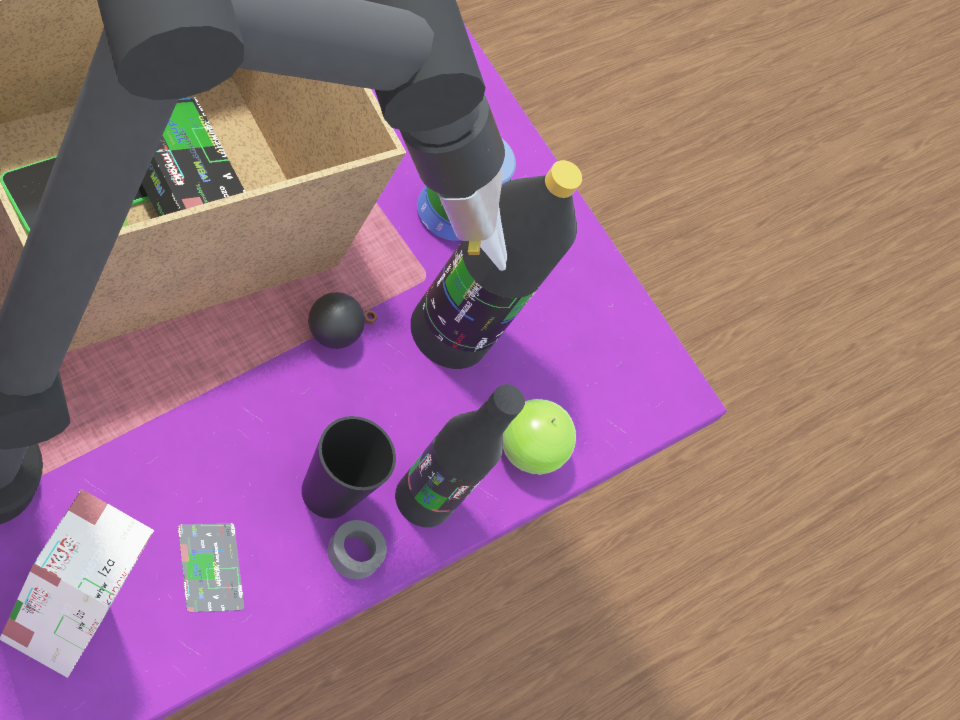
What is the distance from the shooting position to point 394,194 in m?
2.06

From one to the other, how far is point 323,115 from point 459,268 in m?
0.21

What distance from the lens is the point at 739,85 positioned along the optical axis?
3315mm

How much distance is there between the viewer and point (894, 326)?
125.67 inches

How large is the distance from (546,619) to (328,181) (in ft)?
3.60

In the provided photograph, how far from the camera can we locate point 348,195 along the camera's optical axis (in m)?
1.83

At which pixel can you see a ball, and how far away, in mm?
[336,320], 1895 mm

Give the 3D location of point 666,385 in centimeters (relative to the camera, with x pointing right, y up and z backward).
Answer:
(20.1, -2.7, -207.0)

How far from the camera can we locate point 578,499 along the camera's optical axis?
2.82 metres

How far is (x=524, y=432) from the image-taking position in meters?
1.91

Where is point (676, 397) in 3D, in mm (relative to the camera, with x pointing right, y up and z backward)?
(211, -40, -2067)

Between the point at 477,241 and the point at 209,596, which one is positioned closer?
the point at 477,241

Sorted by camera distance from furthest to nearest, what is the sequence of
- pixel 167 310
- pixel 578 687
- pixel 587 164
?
pixel 587 164 → pixel 578 687 → pixel 167 310

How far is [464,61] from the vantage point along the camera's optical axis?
1.39 metres

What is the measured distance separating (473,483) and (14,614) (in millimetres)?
437

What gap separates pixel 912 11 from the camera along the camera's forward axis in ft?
11.68

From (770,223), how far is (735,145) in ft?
0.50

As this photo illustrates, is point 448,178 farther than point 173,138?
No
